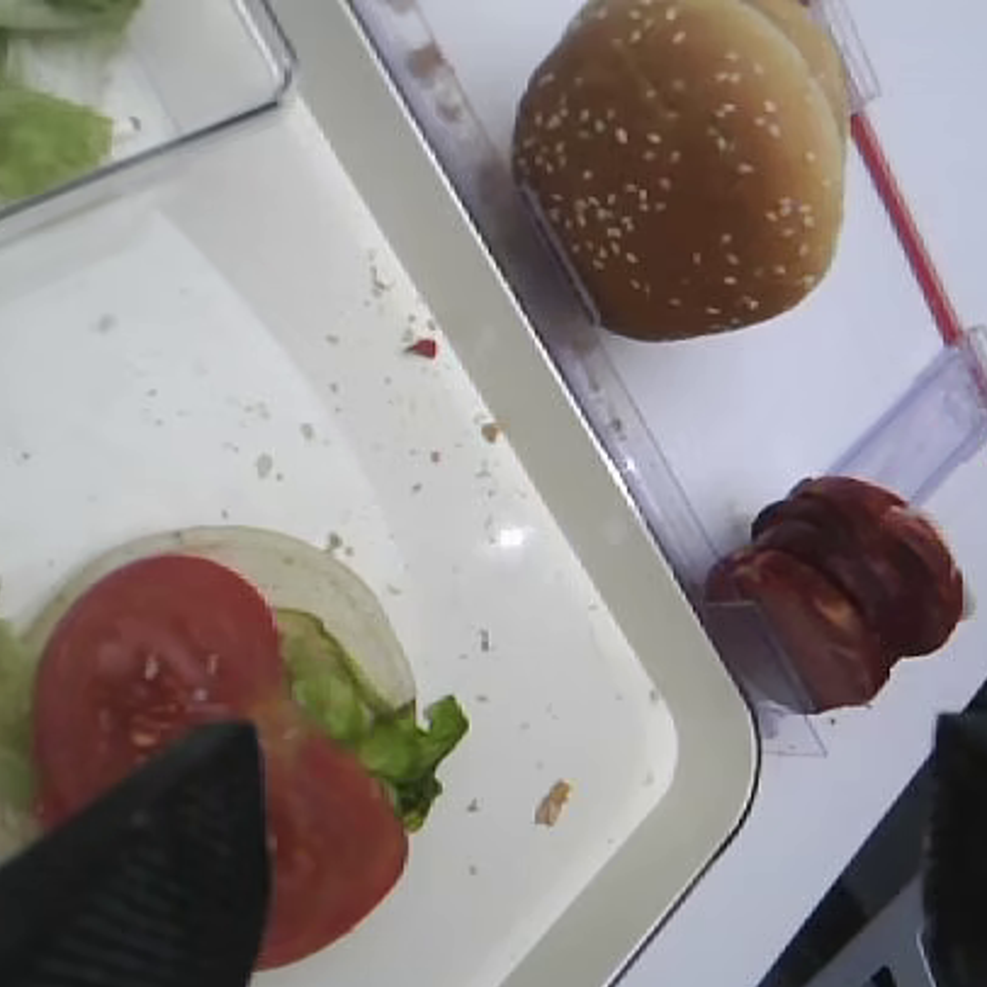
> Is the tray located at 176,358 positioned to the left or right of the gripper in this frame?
left
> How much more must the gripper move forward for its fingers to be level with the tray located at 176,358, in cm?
approx. 16.5 cm
